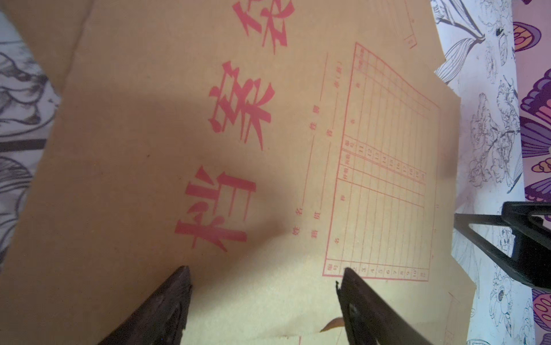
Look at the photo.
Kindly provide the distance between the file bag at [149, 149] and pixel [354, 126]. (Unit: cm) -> 14.4 cm.
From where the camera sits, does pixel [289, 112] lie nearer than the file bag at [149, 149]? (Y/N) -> N.
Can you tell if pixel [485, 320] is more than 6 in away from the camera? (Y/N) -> Y.
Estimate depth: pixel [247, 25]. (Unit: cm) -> 11.6 cm.
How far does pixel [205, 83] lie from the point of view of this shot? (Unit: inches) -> 4.1 in.
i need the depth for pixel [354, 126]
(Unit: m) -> 0.155 m.
